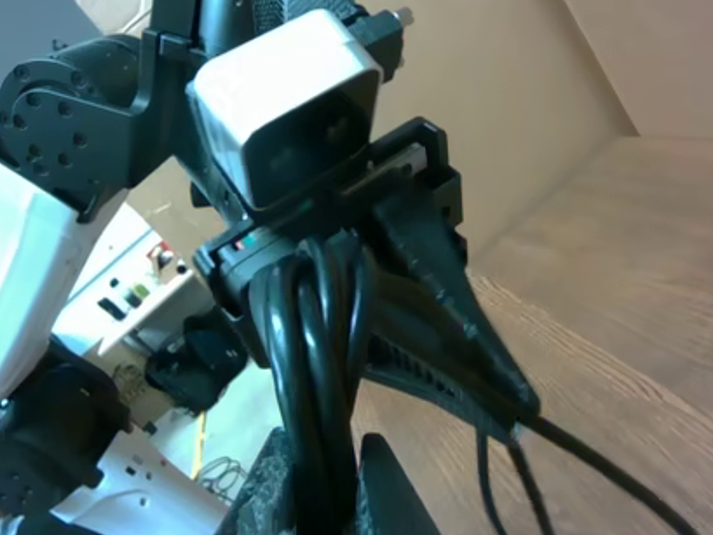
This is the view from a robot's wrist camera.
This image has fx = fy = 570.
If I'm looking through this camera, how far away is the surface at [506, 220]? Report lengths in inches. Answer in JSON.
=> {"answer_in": 41.6}
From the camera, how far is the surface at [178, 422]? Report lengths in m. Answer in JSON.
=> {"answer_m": 3.649}
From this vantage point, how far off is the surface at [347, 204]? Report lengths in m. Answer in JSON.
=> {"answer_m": 0.191}
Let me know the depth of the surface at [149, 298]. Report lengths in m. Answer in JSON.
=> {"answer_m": 3.561}
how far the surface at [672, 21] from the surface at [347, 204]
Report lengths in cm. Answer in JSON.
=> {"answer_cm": 78.5}
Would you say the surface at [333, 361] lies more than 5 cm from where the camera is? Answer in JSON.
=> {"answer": true}
